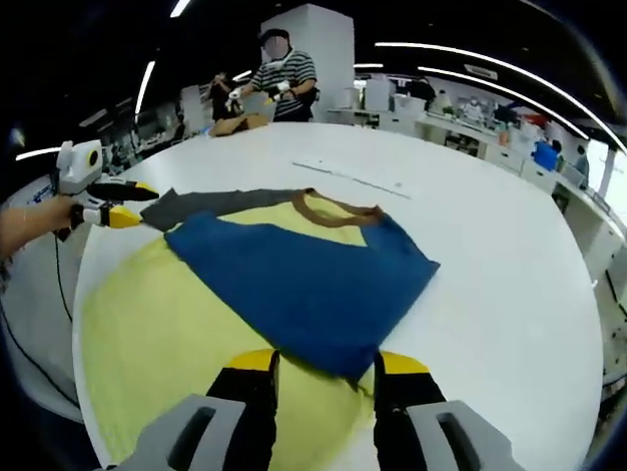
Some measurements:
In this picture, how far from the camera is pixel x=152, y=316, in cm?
roughly 16.2 cm
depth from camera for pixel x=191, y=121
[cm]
roughly 401.6 cm
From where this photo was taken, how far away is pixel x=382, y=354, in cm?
roughly 9.3 cm
